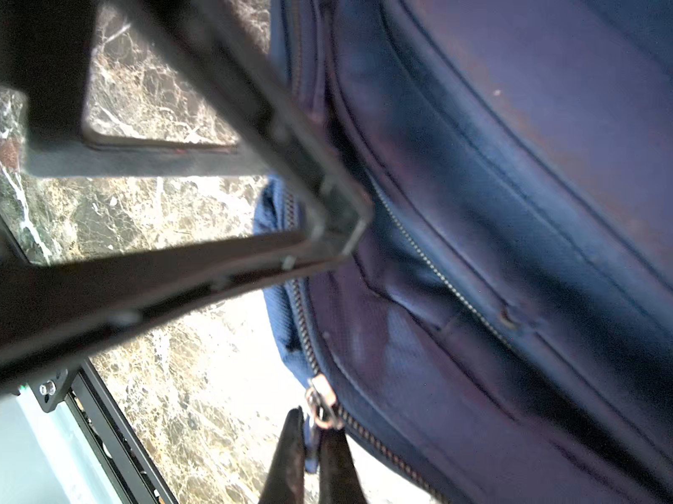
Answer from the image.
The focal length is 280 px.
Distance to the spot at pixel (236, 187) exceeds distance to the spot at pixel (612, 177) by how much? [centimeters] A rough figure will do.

11 cm

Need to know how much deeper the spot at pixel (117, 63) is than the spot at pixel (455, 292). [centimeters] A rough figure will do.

13 cm

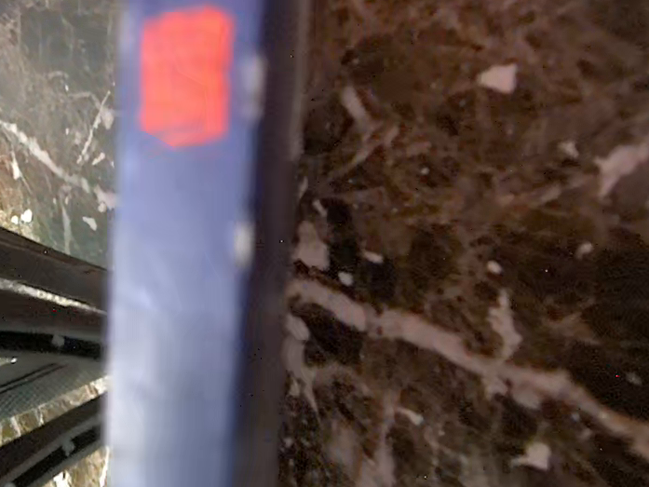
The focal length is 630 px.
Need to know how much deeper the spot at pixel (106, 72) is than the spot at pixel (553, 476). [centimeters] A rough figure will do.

7 cm

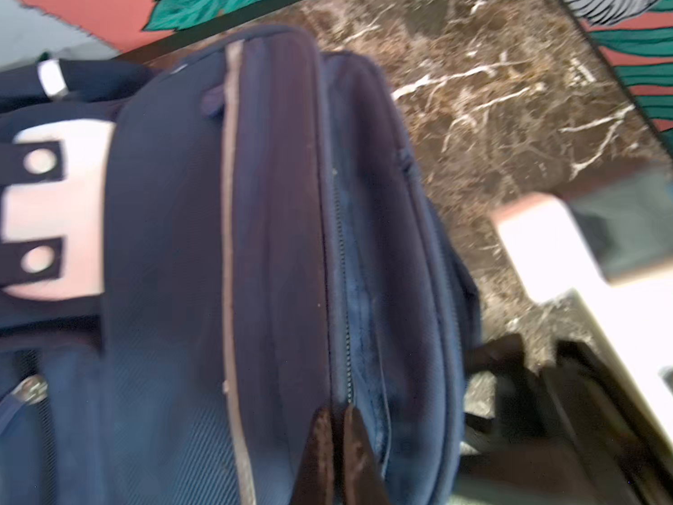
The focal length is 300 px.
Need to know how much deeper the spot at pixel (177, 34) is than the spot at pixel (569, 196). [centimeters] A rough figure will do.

26 cm

